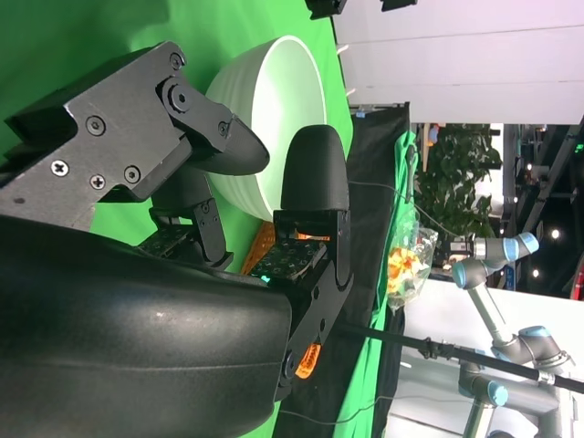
Point x=456, y=415 vs point x=391, y=378: is the first one farther from the camera? (yes/no)
Yes.
Between point x=388, y=185 and point x=391, y=378, how far is it? Answer in m. Just the number.
0.68
If you measured straight from point x=537, y=102 to point x=56, y=403 with a ruler, what would you get? Answer in m. Just the number.
2.85
Is point x=388, y=185 at a shallower depth than point x=537, y=102? (yes/no)
Yes.
depth of point x=537, y=119
Answer in m. Just the number.
2.37
distance from camera to point x=56, y=403? Answer in m. Just the number.
0.05
What's the camera's distance to point x=522, y=163? Answer in m. Just the number.
5.70
